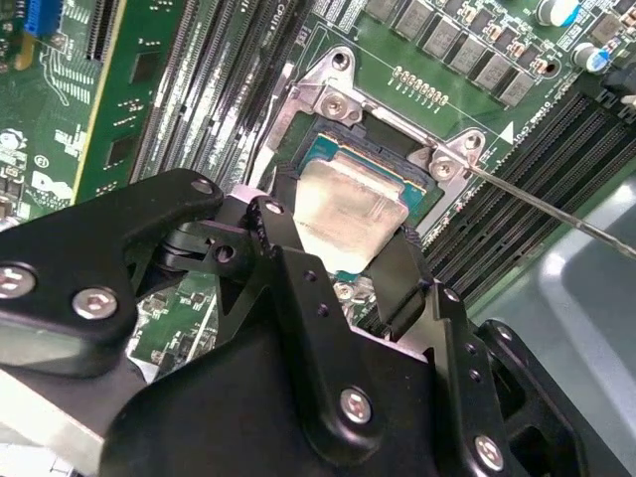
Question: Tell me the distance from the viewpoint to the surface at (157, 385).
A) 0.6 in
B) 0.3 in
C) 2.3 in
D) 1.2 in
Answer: C

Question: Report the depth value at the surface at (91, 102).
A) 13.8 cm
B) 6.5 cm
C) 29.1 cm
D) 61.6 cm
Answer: A

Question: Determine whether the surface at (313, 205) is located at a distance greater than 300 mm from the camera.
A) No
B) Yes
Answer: A

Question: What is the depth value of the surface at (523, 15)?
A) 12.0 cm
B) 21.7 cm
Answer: A

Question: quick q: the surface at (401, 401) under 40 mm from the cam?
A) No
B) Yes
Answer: A

